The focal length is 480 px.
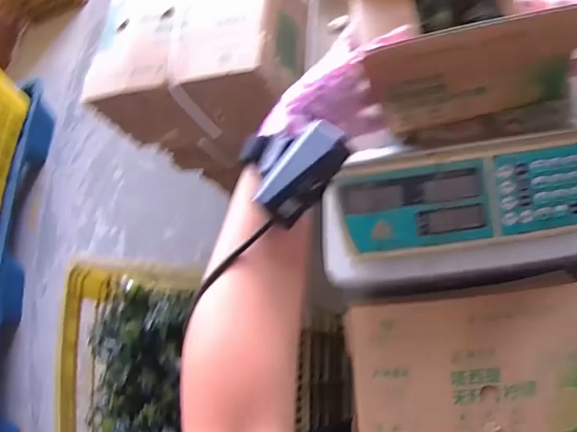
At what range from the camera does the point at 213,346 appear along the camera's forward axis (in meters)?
0.293

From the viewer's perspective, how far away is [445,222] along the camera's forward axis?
49.5 cm

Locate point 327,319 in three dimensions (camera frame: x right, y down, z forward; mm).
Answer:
(57, 167, 766)

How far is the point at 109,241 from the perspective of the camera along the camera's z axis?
122.2 centimetres

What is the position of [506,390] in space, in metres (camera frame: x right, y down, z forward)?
(0.220, 0.197, 0.459)

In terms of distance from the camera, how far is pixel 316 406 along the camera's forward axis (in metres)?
0.702

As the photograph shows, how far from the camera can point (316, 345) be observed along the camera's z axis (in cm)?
73.0

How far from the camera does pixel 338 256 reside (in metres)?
0.578

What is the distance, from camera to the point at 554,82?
1.268 ft

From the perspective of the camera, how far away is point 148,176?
1158 mm

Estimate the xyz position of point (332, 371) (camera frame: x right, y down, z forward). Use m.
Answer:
(0.060, 0.258, 0.777)

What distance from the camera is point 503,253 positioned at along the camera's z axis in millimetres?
500
